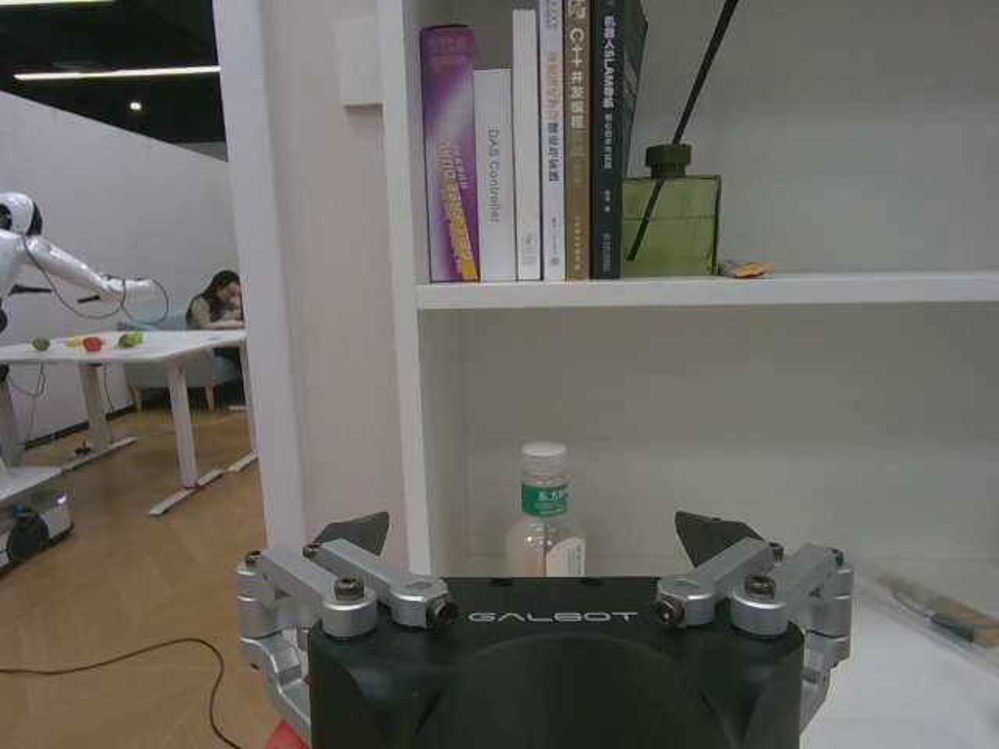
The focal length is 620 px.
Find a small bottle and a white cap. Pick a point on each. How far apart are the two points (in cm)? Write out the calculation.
Small bottle: at (547, 545), depth ≈ 51.8 cm
White cap: at (542, 459), depth ≈ 51.6 cm
Difference in the image plane ≈ 7.3 cm
Depth difference = 51.8 − 51.6 = 0.2 cm
Total distance = √(difference in the image plane² + depth difference²) = √(7.3² + 0.2²) = 7.3 cm
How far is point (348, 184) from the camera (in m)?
0.701
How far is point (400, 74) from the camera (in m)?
0.439
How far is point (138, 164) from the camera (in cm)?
460.3
